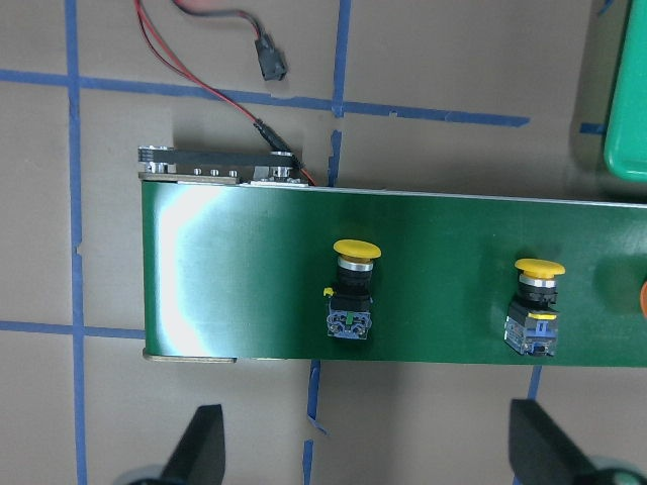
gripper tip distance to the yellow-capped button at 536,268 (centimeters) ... 28
